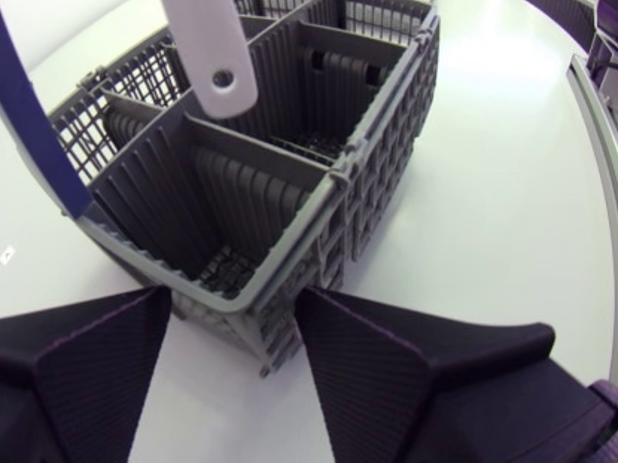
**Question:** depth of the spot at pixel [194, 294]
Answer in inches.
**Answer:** Looks like 3.6 inches.

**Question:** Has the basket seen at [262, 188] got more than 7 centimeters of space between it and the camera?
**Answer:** yes

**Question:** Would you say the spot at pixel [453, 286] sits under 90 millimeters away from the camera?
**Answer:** no

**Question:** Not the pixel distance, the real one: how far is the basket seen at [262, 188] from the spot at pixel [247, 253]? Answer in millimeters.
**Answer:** Looks like 65 millimeters.

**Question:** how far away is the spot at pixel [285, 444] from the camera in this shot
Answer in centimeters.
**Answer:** 15.7 centimeters.

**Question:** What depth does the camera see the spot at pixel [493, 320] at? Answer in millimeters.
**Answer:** Somewhere near 189 millimeters.

